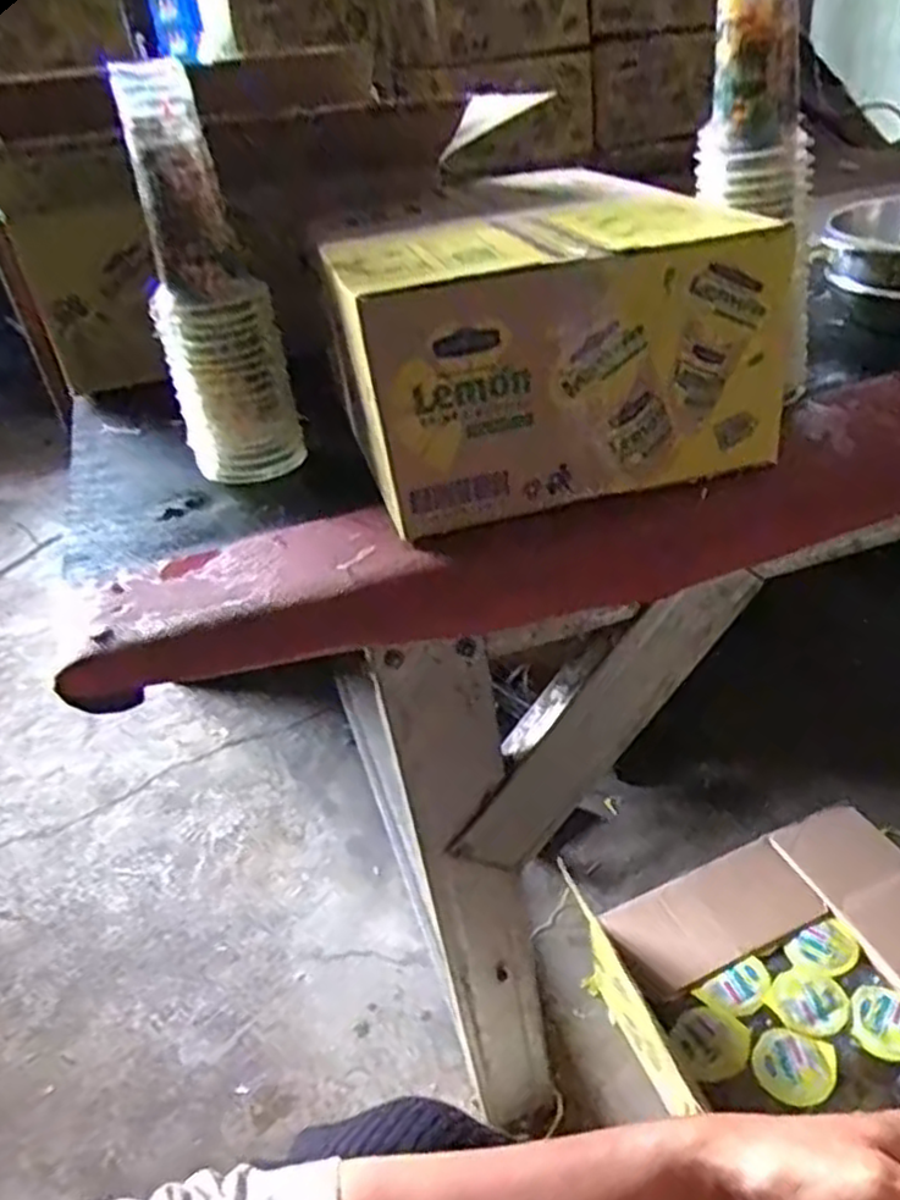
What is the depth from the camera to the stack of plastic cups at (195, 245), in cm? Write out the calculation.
Opposite edges: (148, 60), (255, 484)
Physical size across the view ≈ 27.6 cm
Size in the image = √((255 − 148)² + (484 − 60)²) = 437 px
Focal length ≈ 850 px
Depth = focal length × physical size ÷ size in the image = 850 × 27.6 ÷ 437 = 53.7 cm
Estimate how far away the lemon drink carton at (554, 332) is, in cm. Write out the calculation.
Opposite edges: (329, 323), (793, 323)
Physical size across the view ≈ 28.7 cm
Size in the image = 793 − 329 = 464 px
Depth = focal length × physical size ÷ size in the image = 850 × 28.7 ÷ 464 = 52.6 cm
